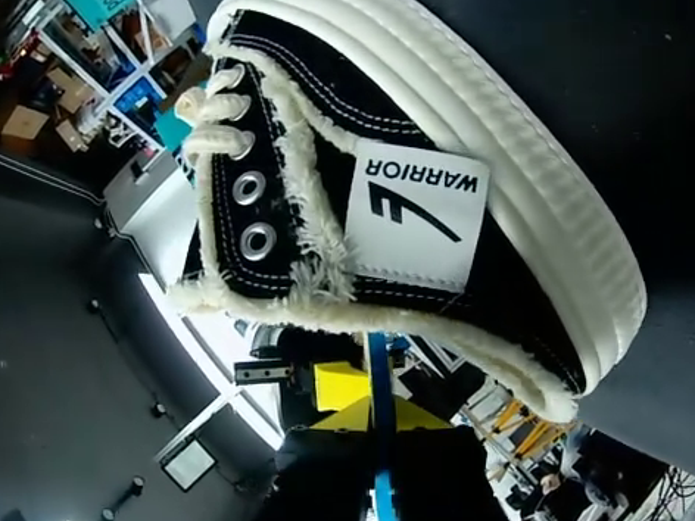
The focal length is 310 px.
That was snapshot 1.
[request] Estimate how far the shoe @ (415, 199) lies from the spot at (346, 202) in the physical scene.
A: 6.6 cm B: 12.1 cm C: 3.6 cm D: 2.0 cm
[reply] D
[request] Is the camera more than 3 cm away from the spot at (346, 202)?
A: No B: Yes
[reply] B
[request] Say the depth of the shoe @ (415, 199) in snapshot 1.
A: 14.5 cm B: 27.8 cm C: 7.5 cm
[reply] C
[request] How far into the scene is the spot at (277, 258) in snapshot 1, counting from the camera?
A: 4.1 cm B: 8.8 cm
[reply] B
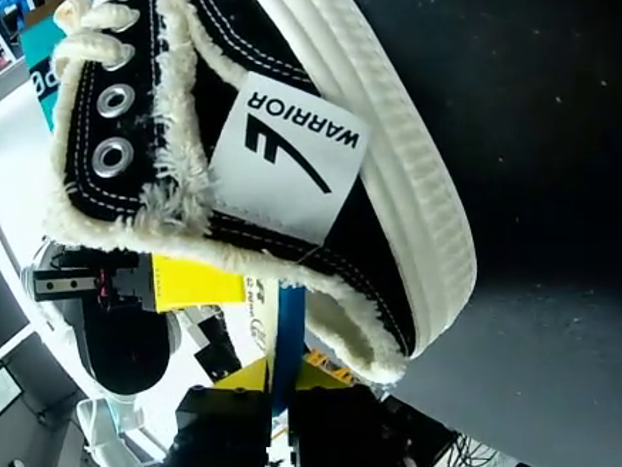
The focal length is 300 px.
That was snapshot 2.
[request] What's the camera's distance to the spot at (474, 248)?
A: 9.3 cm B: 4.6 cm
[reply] A
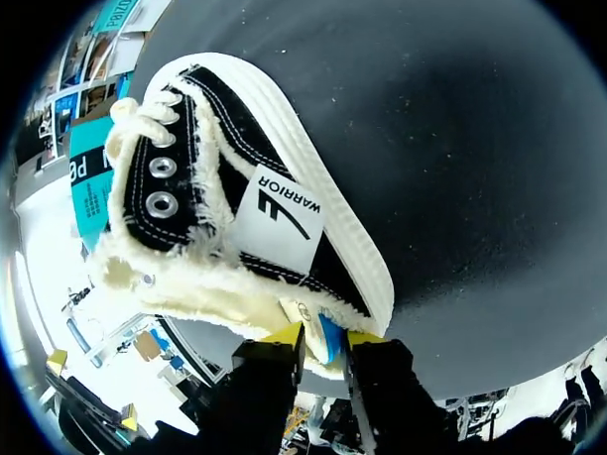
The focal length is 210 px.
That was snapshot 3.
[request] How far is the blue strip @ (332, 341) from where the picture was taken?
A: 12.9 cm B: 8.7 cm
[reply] B
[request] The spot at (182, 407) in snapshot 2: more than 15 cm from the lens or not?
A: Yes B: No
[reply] B
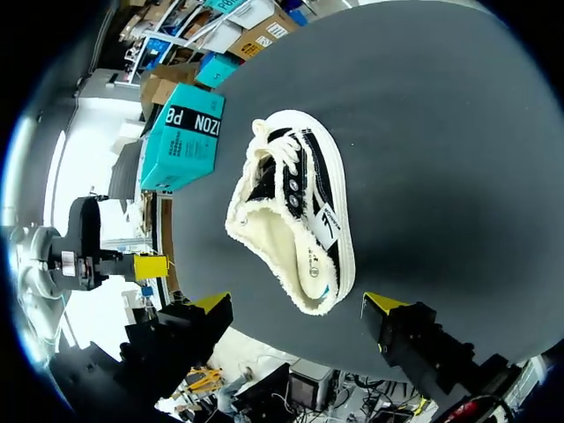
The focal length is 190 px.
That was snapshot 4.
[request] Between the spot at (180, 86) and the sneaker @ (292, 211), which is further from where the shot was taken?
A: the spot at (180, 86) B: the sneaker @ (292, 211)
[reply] A
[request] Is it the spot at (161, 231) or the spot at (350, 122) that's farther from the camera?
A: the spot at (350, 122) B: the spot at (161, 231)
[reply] B
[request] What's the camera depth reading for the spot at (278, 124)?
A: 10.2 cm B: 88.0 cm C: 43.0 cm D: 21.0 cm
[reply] D
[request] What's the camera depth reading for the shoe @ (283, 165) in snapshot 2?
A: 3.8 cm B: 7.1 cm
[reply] B
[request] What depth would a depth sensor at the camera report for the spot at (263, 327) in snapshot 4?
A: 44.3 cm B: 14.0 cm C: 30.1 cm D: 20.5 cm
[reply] C
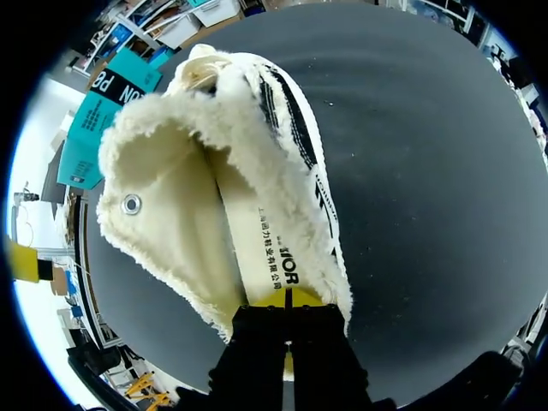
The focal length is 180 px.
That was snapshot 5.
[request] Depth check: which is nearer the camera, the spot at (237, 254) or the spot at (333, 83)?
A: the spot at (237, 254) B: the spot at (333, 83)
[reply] A
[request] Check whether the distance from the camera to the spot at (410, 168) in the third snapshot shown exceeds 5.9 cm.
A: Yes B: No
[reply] A
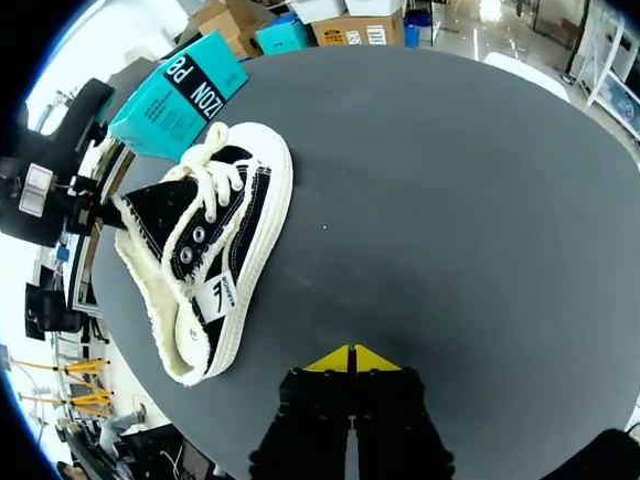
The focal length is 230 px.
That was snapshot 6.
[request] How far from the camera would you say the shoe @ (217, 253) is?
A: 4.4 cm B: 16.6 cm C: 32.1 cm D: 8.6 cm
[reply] B
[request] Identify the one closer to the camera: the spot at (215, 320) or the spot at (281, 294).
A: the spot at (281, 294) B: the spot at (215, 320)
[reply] B
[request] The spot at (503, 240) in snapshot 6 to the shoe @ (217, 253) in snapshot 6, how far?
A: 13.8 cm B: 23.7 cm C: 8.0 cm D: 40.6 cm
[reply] B
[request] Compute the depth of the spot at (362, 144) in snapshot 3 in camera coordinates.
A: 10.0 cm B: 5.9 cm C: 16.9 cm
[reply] A
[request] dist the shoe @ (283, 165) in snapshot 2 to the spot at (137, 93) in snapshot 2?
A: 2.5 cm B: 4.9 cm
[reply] B
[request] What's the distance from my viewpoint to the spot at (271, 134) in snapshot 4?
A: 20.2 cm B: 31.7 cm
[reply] A
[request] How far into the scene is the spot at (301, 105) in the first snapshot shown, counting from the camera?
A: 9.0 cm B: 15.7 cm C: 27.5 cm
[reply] A
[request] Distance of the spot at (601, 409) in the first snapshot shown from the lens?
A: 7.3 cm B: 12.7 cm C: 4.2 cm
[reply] B
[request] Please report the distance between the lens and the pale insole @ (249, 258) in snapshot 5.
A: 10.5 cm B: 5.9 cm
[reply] A
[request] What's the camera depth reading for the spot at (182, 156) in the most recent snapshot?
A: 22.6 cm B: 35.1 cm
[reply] B
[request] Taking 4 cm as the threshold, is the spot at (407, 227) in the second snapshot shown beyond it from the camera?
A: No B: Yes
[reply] B
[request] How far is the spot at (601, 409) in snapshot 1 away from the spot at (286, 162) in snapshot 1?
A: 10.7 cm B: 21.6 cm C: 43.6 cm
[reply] B
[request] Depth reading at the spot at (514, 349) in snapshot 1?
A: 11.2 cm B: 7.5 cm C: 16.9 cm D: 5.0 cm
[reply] B
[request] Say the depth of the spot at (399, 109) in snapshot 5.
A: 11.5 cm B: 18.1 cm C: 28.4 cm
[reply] A
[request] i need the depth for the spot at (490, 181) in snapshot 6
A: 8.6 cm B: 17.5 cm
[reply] B
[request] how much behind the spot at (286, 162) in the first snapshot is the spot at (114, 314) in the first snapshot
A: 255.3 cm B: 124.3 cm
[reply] A
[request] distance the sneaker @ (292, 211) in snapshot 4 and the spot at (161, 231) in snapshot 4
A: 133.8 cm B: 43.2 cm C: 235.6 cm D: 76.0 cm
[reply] A
